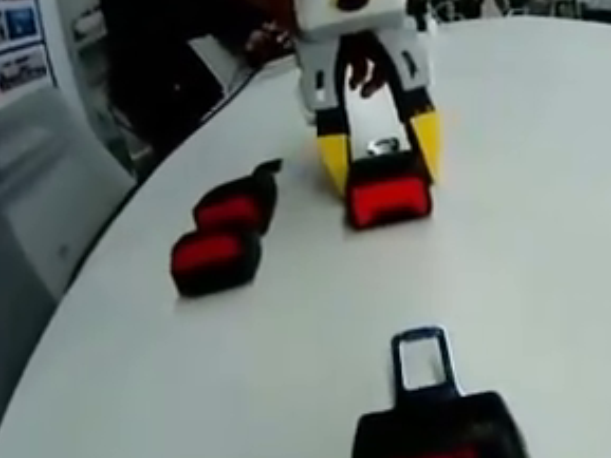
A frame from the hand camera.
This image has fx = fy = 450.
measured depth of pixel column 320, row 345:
7.7 inches.
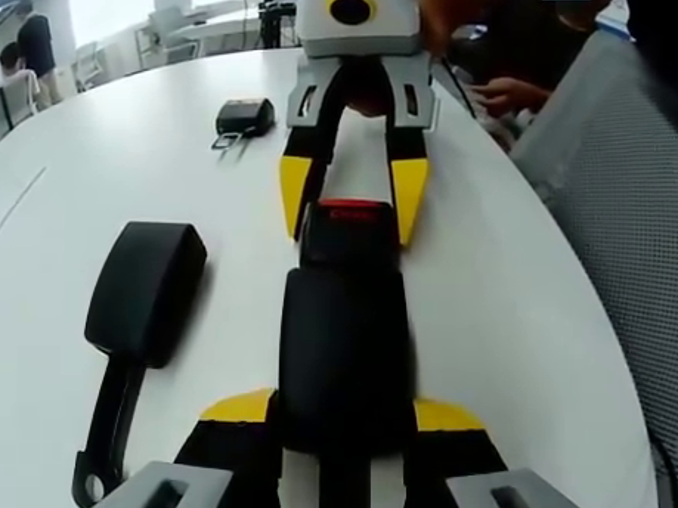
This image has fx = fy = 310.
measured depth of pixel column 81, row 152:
10.7 inches.
